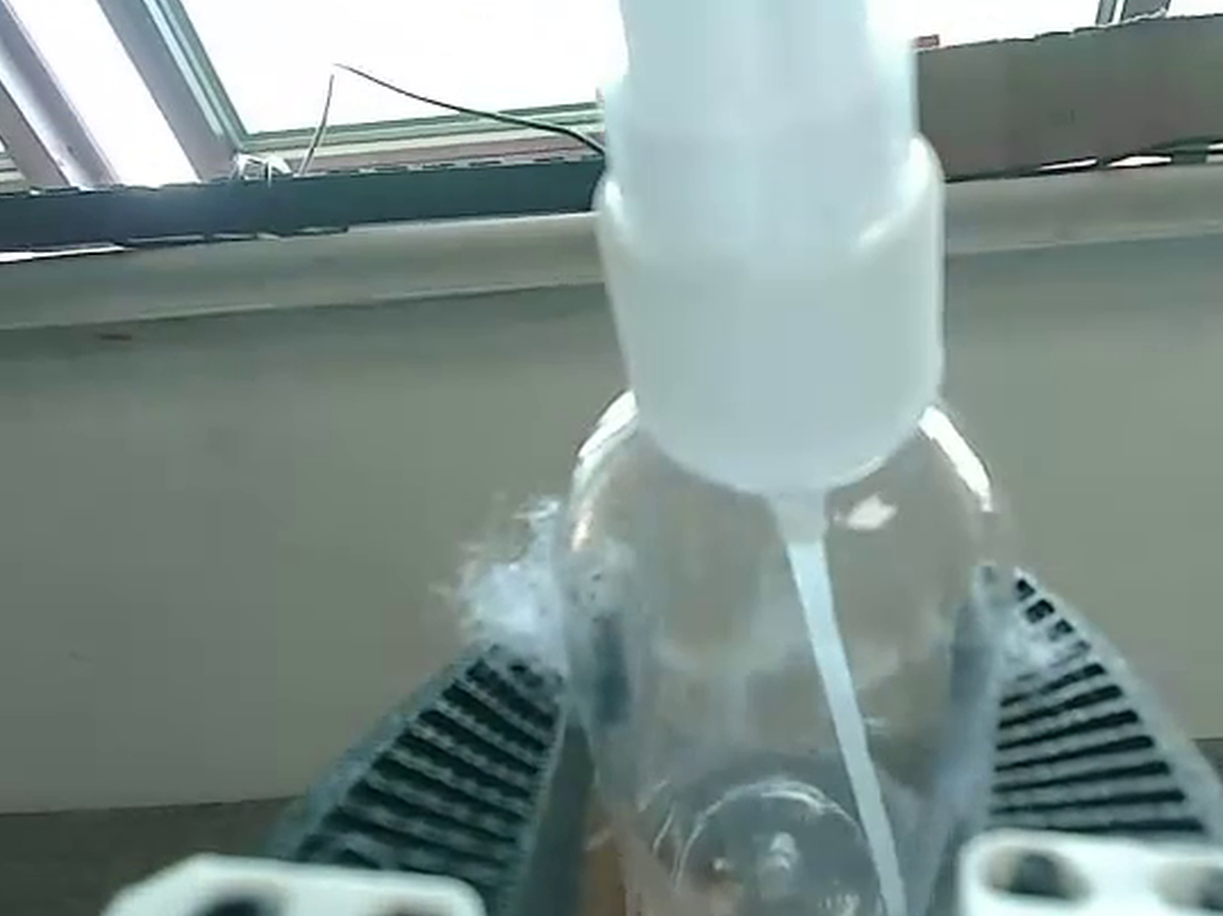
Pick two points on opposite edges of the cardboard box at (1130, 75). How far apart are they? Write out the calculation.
Actual span ≈ 4.8 cm
Edges: (1124, 24), (1141, 150)
Span in pixels = √((1141 - 1124)² + (150 - 24)²) = 127 px
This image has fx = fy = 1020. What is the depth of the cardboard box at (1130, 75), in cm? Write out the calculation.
Distance = focal length · actual span / span in pixels = 1020 · 4.8 / 127 = 38.6 cm
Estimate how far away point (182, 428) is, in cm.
47.9
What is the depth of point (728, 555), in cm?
10.0
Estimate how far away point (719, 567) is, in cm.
10.1
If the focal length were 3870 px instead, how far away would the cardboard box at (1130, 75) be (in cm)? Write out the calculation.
Distance = focal length · actual span / span in pixels = 3870 · 4.8 / 127 = 146.3 cm
